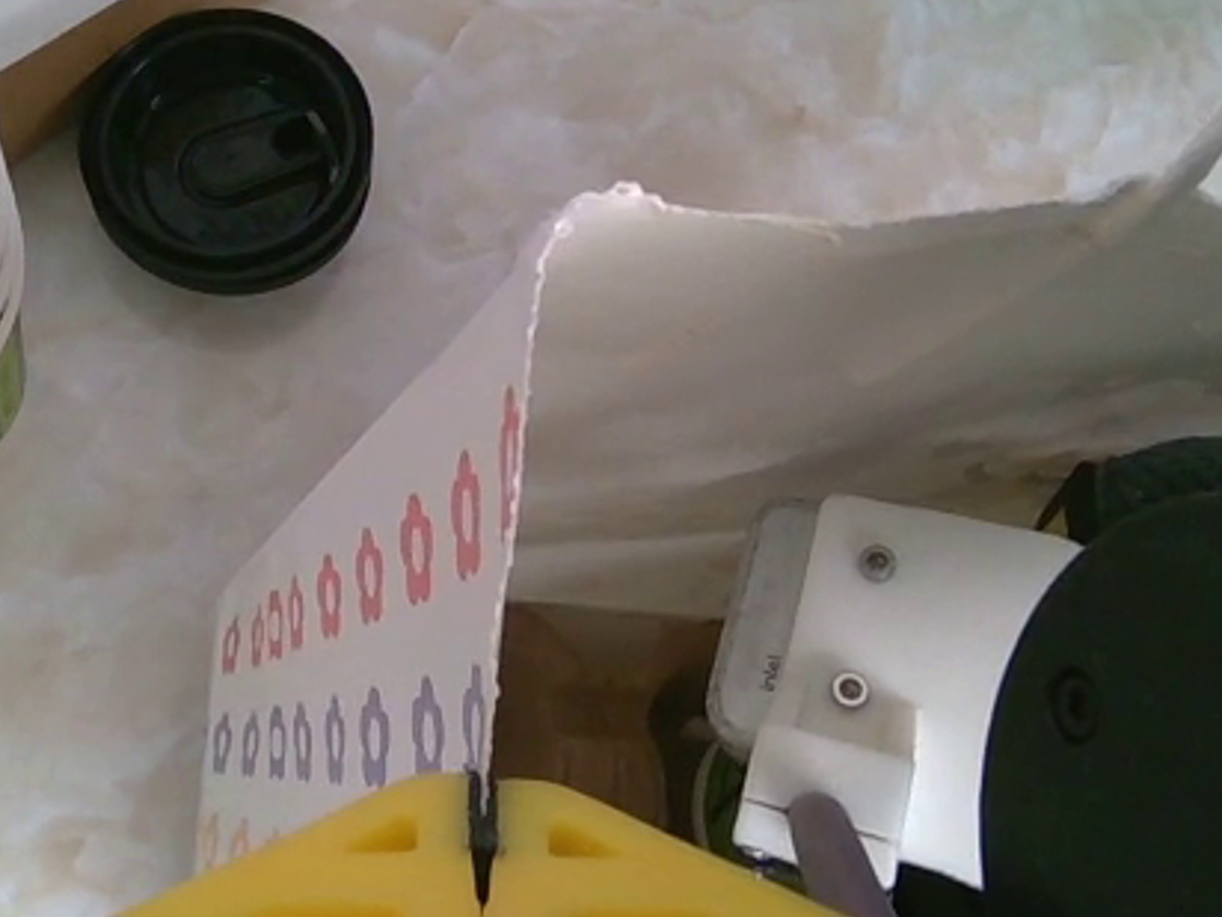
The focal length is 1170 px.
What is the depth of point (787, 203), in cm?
44.6
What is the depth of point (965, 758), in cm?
16.1
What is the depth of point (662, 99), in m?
0.45
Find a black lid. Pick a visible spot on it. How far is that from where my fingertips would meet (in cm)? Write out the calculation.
Where the fingertips would meet: at (485, 842), depth ~ 9.4 cm
Black lid: at (229, 123), depth ~ 37.7 cm
Forward = object depth - fingertip depth = 37.7 - 9.4 = 28.3 cm
Right of the fingertips ~ -8.0 cm
Down from the fingertips ~ -12.9 cm
Straight-line distance = sqrt(forward**2 + right**2 + down**2) = sqrt(28.3**2 + (-8.0)**2 + (-12.9)**2) = 32.1 cm
